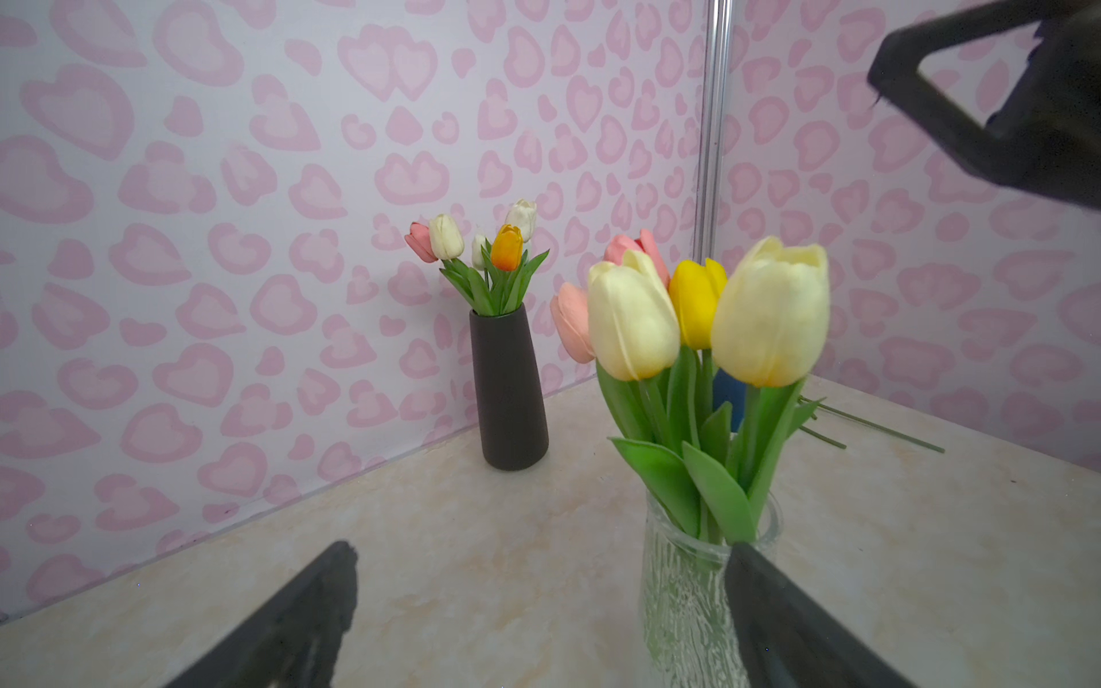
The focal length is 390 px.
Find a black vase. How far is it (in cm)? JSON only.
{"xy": [506, 371], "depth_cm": 48.4}
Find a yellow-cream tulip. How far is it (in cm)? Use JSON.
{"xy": [632, 319], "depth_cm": 13.6}
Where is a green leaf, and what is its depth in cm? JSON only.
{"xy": [659, 466], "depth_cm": 16.0}
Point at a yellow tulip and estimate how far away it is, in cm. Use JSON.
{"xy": [770, 325], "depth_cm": 11.6}
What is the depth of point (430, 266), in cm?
57.4
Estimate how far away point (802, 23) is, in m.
0.622
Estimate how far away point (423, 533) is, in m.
0.457
